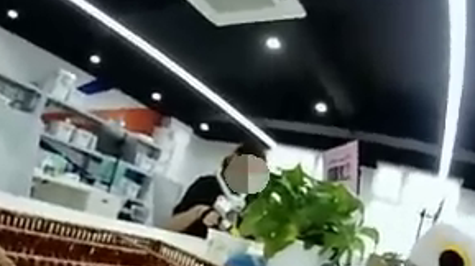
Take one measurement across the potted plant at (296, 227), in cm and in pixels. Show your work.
Actual span ≈ 25.6 cm
Endpoints: (264, 250), (349, 191)
Apparent span = √((349 − 264)² + (250 − 191)²) = 103 px
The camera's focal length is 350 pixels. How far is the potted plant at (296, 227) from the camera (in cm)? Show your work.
Depth = focal length × actual span / apparent span = 350 × 25.6 / 103 = 87.0 cm
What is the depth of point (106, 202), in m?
3.06
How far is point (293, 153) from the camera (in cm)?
518.2
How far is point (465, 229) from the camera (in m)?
0.20
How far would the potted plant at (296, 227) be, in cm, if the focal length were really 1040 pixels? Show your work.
Depth = focal length × actual span / apparent span = 1040 × 25.6 / 103 = 258.5 cm
